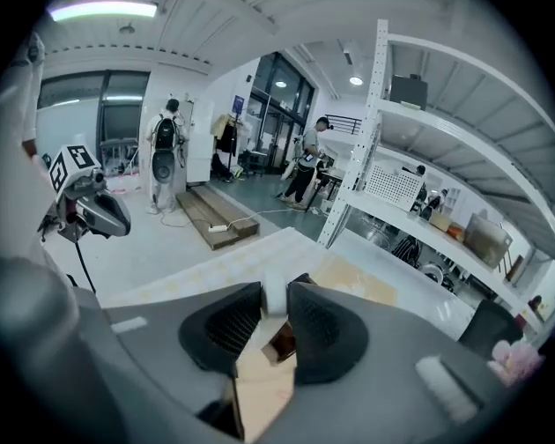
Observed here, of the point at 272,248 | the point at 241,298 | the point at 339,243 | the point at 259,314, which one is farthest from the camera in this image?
the point at 339,243

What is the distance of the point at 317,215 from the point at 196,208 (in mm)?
2039

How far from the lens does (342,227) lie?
110.1 centimetres

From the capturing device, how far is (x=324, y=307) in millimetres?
67

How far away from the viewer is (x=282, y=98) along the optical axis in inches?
138.49

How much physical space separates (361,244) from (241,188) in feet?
8.005

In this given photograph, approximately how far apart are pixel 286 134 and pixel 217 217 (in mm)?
4292

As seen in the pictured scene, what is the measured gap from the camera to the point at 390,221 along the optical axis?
44.0 cm

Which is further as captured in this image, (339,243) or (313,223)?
(313,223)

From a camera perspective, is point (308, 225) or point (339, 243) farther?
point (308, 225)

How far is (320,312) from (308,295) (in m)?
0.015

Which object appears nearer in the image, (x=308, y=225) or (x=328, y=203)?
(x=308, y=225)

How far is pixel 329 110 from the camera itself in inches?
178.17

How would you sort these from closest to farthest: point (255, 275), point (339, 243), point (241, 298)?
1. point (241, 298)
2. point (255, 275)
3. point (339, 243)

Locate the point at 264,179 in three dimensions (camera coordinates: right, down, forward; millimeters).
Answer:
(-384, -1287, 3895)

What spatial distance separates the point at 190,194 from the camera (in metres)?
2.340

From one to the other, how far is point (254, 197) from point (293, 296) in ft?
7.868

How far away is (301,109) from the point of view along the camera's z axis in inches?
166.19

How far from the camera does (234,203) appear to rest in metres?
2.105

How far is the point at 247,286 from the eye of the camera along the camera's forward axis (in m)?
0.098

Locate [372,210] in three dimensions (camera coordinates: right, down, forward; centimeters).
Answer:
(38.8, -4.3, 48.2)

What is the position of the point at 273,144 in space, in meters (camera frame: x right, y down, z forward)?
(-0.135, -2.715, 4.300)

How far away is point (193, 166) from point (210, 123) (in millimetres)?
992
